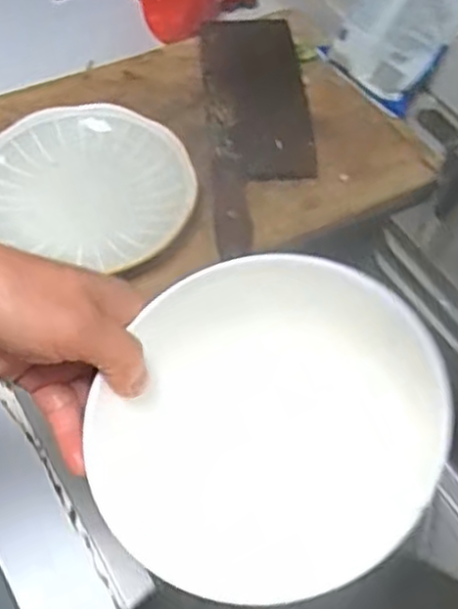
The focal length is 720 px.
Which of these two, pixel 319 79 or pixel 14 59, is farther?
pixel 14 59

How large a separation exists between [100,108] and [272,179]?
0.172 metres

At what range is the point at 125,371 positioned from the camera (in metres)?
0.315

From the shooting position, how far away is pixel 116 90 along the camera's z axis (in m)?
0.722

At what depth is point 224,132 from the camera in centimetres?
67.9

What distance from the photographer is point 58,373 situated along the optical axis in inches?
13.10

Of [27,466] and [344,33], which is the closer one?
[27,466]

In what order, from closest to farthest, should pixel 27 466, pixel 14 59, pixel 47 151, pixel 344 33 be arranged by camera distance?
pixel 27 466 < pixel 47 151 < pixel 344 33 < pixel 14 59

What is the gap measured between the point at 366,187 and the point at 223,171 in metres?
0.131

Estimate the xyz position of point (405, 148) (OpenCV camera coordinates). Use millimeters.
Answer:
(168, -149, 696)

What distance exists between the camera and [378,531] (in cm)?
26.6

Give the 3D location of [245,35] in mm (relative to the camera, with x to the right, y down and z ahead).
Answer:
(17, -282, 757)

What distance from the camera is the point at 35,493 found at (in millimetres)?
520

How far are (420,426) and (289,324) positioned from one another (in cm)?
7.5

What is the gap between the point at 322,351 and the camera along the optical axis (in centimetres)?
31.6

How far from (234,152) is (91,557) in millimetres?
365

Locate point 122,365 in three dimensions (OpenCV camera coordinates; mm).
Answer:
(-46, 26, 313)

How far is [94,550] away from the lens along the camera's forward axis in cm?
51.5

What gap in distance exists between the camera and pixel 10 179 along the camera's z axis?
629 millimetres

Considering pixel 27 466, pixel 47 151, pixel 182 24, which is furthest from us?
pixel 182 24

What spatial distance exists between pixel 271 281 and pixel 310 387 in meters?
0.053

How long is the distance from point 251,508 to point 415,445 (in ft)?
0.224

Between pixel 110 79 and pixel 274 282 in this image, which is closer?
pixel 274 282
